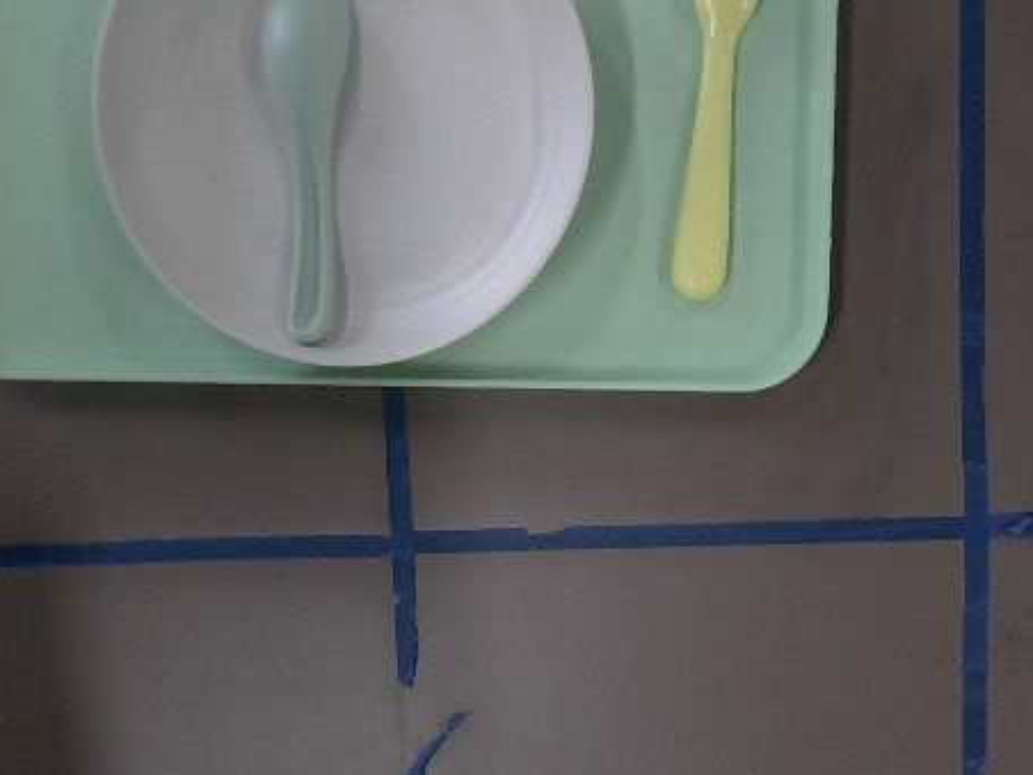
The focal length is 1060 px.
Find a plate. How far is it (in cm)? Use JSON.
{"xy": [469, 115], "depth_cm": 43.4}
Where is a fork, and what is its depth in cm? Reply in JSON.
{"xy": [698, 252], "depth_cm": 43.3}
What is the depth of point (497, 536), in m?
0.457
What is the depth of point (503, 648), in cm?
46.3
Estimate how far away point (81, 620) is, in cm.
46.8
